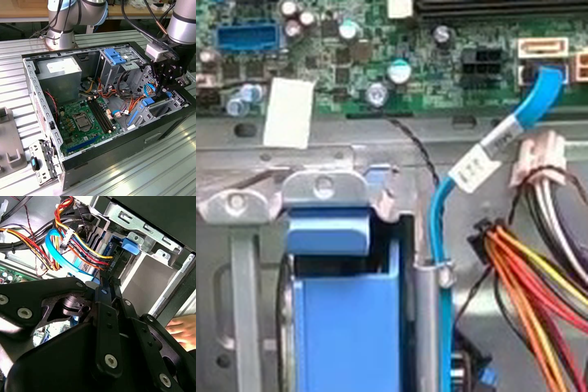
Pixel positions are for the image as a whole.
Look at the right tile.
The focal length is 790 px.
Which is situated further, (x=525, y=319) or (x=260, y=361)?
(x=525, y=319)

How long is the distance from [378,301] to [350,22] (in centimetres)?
15.3

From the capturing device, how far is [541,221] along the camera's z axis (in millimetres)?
291

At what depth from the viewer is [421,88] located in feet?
0.975

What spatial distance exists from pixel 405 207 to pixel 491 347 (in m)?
0.167

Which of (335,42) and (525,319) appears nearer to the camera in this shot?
(525,319)

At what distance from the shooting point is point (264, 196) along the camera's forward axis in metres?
0.160

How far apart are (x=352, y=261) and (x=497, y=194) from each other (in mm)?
159

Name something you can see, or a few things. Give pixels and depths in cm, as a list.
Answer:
- disk (344, 325): 16.2 cm

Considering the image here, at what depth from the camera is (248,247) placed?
0.535 feet

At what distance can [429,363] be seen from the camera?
174 millimetres

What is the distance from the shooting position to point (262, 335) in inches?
6.72

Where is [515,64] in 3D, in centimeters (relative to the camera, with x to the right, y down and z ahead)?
(4.4, -4.7, 29.4)

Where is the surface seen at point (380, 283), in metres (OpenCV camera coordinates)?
(-0.003, 0.018, 0.161)

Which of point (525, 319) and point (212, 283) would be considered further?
point (212, 283)

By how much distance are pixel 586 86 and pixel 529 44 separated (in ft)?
0.089

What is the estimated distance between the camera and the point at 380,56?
29.6 cm

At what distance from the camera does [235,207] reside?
160 mm
